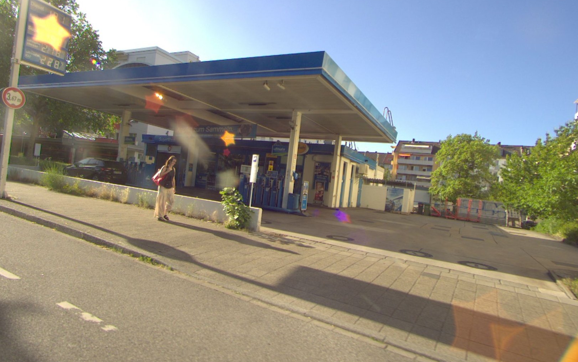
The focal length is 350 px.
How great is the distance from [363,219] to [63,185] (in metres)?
13.3

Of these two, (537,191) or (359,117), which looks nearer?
(359,117)

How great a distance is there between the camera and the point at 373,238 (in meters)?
11.0

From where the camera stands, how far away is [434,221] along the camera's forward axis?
22.7m

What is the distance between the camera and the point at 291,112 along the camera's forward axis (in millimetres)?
16567

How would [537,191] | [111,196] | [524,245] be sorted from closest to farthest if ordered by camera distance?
1. [111,196]
2. [524,245]
3. [537,191]

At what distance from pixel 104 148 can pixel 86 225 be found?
154 ft

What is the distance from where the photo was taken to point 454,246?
1148cm

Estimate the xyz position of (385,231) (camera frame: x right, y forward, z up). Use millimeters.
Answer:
(3604, 13397, -1801)

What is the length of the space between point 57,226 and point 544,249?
50.9 ft

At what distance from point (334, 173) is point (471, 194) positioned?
94.5 feet

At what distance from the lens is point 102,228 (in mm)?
7623

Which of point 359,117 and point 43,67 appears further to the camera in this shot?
point 359,117

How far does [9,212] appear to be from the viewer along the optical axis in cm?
836

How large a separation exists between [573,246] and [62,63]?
71.3ft

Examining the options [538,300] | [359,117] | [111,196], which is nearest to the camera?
[538,300]

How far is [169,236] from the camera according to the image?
763 cm

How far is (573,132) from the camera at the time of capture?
2396cm

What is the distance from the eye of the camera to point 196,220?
33.7 feet

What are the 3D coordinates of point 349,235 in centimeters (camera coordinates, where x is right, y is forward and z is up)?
(186, 1097, -162)

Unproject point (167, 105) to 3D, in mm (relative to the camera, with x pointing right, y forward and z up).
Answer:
(-6641, 18978, 3973)

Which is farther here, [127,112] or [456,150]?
[456,150]

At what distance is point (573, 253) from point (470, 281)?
9.30m
